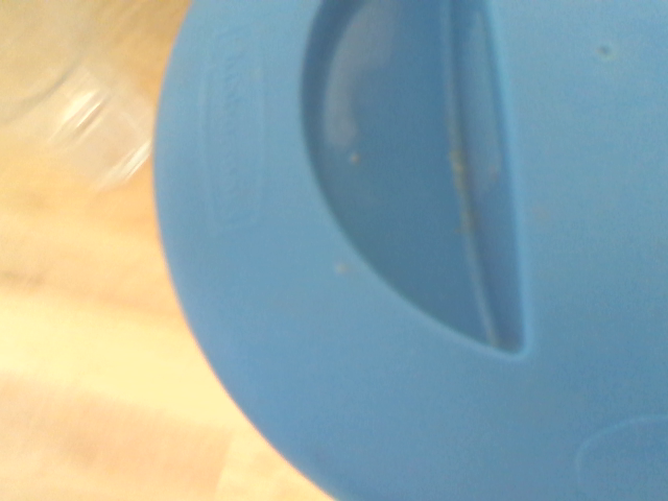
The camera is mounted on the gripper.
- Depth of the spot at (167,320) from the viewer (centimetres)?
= 41.4
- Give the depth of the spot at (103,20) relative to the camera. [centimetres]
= 45.2
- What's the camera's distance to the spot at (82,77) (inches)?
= 17.5
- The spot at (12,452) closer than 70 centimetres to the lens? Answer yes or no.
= Yes
